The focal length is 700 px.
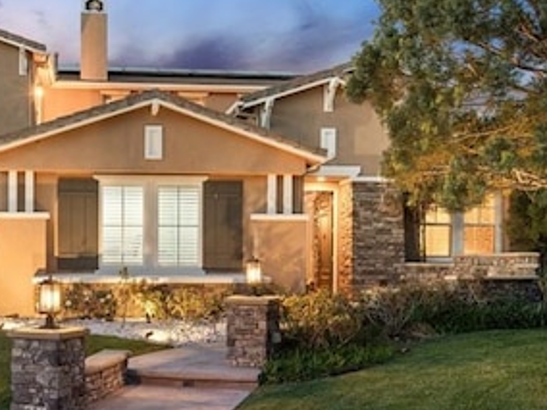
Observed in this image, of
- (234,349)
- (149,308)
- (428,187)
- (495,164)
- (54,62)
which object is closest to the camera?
(495,164)

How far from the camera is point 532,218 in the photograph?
1712 cm

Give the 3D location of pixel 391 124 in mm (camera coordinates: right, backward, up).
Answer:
(1042, -6756, 725)

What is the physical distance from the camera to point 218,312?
12858 millimetres

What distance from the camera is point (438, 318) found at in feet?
37.1

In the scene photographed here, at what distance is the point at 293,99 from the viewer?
17.2m

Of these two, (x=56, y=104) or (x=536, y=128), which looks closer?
(x=536, y=128)

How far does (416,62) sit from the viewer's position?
21.0 ft

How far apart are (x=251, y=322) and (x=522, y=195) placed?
1039 cm

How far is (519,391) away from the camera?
6.46 meters

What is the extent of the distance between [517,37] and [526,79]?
48 cm

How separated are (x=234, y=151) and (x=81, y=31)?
8.10m

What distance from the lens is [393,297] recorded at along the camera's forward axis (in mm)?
11126

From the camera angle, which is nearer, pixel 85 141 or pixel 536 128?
pixel 536 128

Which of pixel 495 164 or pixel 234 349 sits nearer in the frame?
pixel 495 164

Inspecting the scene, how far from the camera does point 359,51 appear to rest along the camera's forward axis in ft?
23.3

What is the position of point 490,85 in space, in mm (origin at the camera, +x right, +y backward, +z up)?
(1776, -6392, 988)

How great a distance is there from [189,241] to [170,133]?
7.23ft

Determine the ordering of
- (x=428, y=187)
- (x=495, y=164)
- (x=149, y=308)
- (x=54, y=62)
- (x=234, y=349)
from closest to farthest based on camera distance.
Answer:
1. (x=495, y=164)
2. (x=428, y=187)
3. (x=234, y=349)
4. (x=149, y=308)
5. (x=54, y=62)

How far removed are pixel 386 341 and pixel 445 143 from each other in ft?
13.2

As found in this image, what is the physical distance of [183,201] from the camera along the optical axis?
560 inches

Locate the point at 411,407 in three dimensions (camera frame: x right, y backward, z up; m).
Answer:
(1.18, -6.35, -1.78)

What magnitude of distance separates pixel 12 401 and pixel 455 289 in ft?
26.8
